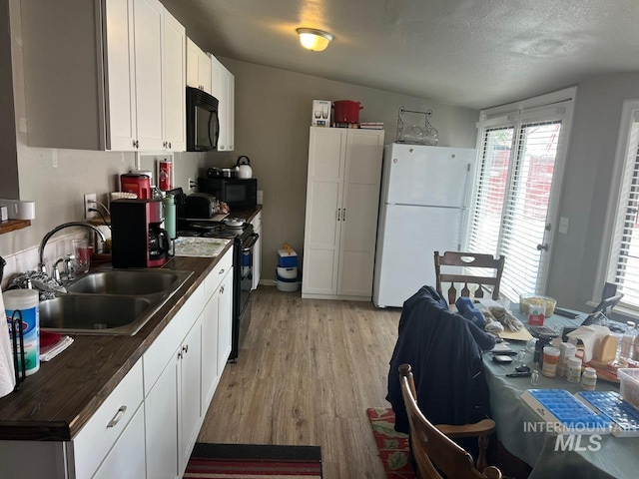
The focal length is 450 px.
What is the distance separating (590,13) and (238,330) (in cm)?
268

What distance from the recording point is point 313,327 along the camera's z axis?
13.1ft

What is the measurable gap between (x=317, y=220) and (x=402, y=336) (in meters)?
2.69

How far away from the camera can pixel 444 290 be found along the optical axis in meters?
4.66

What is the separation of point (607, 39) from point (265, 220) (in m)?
3.71

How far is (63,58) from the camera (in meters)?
1.71

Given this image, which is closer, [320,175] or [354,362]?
[354,362]

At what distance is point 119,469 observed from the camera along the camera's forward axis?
4.02ft

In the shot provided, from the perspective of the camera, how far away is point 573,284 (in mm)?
2979

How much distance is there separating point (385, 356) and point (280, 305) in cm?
140

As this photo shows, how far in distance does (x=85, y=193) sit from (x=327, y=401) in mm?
1835

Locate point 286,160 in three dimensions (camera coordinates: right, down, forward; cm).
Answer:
(-38, -90, 505)

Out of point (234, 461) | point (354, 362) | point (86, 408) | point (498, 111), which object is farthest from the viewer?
point (498, 111)

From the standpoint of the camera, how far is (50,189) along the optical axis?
194 cm

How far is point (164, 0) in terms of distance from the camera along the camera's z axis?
2980 mm

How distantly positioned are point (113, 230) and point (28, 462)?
1283 mm

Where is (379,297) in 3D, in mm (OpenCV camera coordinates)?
(608, 588, 4512)

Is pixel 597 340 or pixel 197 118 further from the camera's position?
pixel 197 118

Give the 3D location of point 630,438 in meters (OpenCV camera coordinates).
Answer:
(0.87, 0.56, 1.25)

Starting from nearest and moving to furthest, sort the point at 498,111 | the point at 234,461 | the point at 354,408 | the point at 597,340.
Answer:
the point at 597,340, the point at 234,461, the point at 354,408, the point at 498,111

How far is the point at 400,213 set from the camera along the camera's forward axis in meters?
4.37

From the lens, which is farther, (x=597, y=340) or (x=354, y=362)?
(x=354, y=362)

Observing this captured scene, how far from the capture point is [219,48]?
14.6ft
